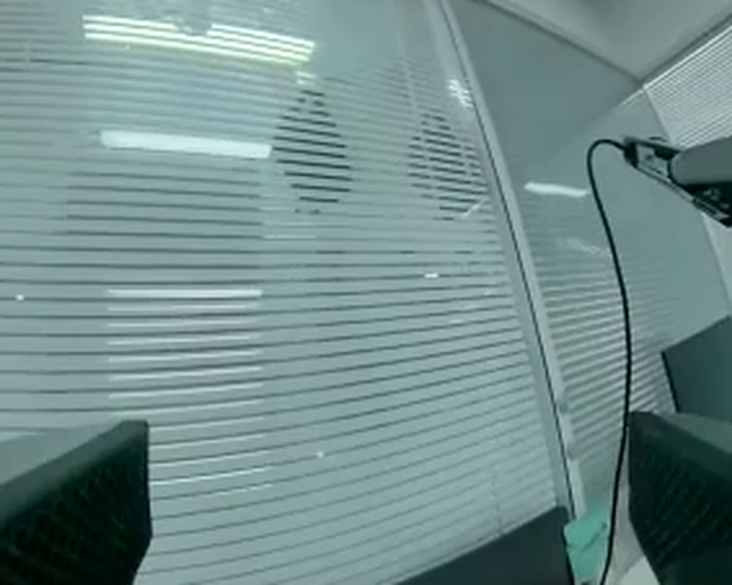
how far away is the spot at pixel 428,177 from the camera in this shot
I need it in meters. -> 0.787
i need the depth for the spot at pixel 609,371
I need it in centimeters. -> 85.5
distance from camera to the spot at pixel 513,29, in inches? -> 44.2
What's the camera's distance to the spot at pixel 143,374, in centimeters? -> 49.6
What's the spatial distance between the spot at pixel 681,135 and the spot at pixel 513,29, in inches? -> 41.4
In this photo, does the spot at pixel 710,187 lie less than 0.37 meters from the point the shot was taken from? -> yes
